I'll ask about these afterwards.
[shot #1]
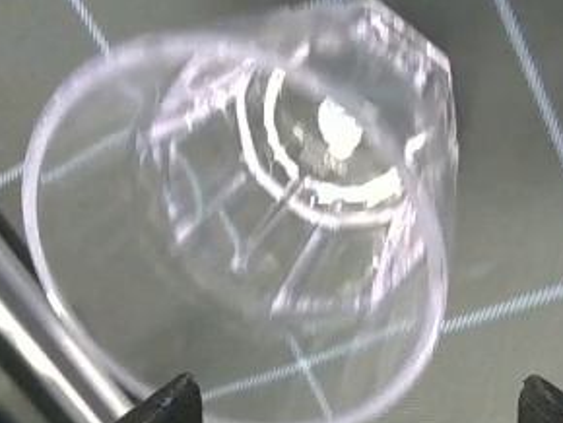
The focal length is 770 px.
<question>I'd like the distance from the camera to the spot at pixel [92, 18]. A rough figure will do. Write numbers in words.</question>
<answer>Twenty-four centimetres</answer>
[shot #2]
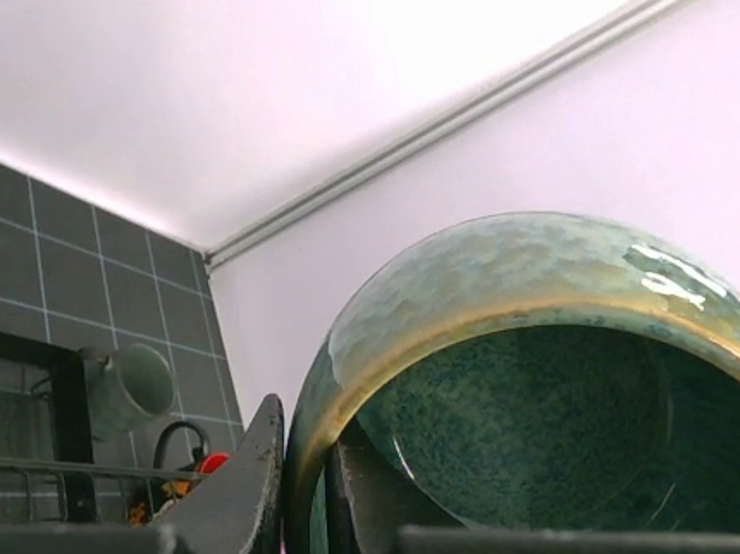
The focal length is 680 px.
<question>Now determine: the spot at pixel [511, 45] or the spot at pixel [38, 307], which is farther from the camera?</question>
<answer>The spot at pixel [511, 45]</answer>
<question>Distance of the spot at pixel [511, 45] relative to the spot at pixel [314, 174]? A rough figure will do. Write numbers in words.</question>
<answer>Thirty-four centimetres</answer>
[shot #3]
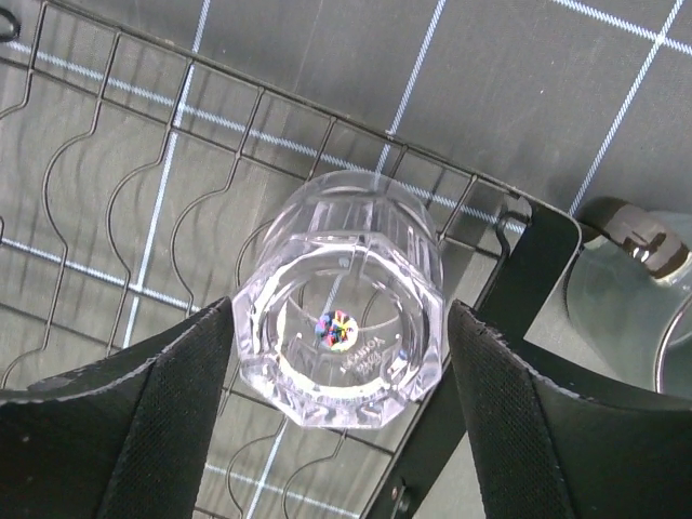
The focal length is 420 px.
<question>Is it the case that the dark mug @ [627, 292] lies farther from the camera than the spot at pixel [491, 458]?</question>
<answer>Yes</answer>
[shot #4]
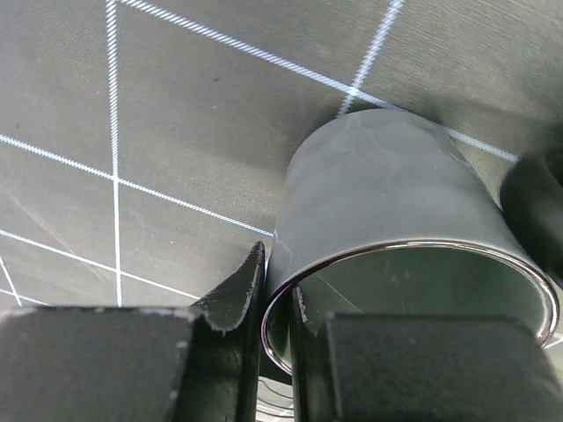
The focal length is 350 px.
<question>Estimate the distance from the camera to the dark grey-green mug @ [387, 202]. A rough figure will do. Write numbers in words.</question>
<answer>Ten centimetres</answer>
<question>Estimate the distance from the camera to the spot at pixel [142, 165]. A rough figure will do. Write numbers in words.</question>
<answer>Twenty centimetres</answer>
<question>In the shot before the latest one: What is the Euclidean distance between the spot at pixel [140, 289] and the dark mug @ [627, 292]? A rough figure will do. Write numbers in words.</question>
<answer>Twenty-five centimetres</answer>
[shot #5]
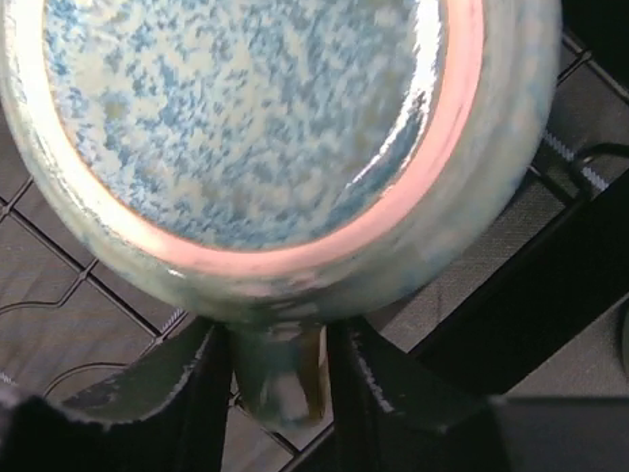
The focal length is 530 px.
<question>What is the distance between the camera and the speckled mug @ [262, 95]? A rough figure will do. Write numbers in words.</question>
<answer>Eight centimetres</answer>
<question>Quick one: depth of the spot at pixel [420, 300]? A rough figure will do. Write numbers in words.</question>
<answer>Twenty centimetres</answer>
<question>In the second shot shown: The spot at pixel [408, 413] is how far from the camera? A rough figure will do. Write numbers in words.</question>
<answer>Sixteen centimetres</answer>
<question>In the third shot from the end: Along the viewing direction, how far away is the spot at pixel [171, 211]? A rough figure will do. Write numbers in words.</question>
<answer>Twenty-four centimetres</answer>
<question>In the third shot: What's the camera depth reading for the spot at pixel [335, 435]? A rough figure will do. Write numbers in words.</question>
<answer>Twenty-seven centimetres</answer>
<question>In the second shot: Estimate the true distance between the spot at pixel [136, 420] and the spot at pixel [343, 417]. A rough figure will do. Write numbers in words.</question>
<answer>Sixty-seven centimetres</answer>
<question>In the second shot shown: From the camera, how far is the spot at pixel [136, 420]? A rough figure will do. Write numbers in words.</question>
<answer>Seventy-one centimetres</answer>
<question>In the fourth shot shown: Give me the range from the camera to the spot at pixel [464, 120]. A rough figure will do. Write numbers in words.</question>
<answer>Fifteen centimetres</answer>
